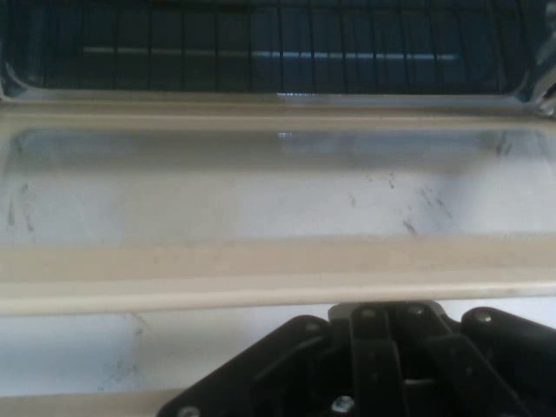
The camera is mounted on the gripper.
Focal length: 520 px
What distance separates the dark oven rack at x=261, y=43 from the camera? [centimeters] Number only.
42.1
The spot at x=518, y=151 is less than 71 centimetres from camera, true? True or false?
True
Where along the depth axis is the spot at x=248, y=234, counting from the camera? [centimeters] Number only.
39.6
For this image, determine the depth of the spot at x=305, y=107. [centimeters] Number only.
38.5
how far away is the spot at x=542, y=75 from the camera in this shot
[centimeters] Number only.
38.3
